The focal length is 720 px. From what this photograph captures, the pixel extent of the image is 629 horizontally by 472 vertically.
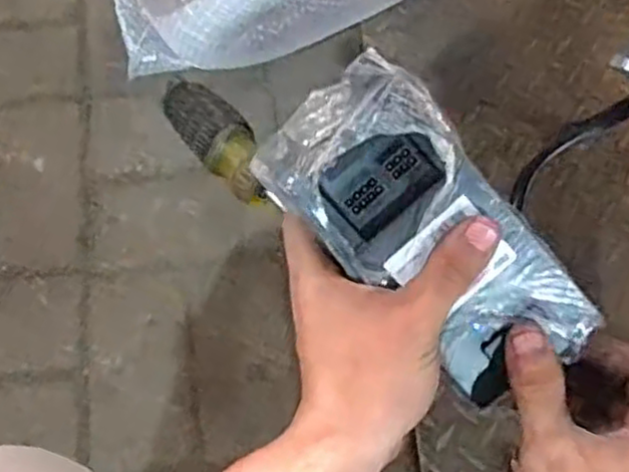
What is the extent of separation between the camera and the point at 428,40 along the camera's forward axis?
34.43 inches

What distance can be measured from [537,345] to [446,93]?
0.595 m

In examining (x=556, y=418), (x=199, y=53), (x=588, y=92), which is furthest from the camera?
(x=588, y=92)

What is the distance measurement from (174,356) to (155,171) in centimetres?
21.6

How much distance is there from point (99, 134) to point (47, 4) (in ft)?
0.671

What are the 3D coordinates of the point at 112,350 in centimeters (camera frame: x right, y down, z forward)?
(-20.8, 11.9, 74.7)

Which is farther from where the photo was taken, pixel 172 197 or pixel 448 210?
pixel 172 197

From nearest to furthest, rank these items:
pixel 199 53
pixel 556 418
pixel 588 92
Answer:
pixel 556 418
pixel 199 53
pixel 588 92

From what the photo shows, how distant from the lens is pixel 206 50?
74.1 centimetres

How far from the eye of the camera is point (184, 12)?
0.702 m

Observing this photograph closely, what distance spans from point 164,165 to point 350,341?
0.579 m

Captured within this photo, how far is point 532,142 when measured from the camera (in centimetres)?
82.3

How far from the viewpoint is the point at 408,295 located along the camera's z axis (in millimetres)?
296

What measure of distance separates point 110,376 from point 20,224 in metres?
0.202

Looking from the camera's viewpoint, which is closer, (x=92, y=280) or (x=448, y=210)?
(x=448, y=210)

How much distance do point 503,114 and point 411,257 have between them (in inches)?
22.99

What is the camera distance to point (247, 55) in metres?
0.793

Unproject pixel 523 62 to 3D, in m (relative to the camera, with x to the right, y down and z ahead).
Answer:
(0.250, -0.207, 0.866)

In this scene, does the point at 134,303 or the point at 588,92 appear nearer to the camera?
the point at 134,303

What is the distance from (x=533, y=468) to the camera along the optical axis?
278mm

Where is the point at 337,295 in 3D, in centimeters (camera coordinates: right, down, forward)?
(1.0, 2.5, 30.6)

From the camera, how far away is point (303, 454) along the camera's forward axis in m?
0.287

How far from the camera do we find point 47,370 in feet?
2.397
